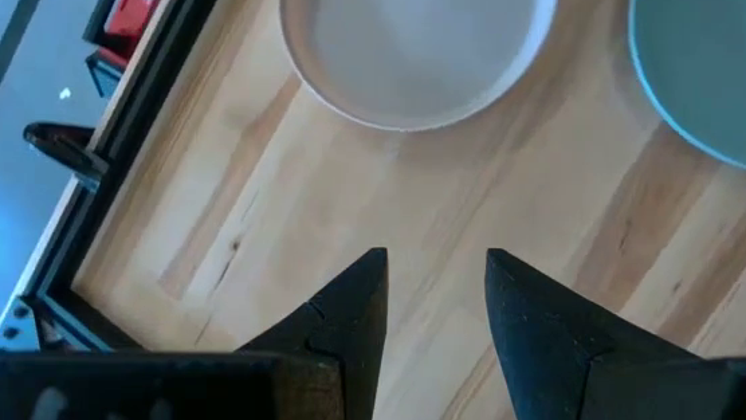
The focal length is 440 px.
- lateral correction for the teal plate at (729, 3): right
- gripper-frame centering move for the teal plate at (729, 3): right: 188mm, then up: 75mm
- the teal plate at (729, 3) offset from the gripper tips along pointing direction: 190mm
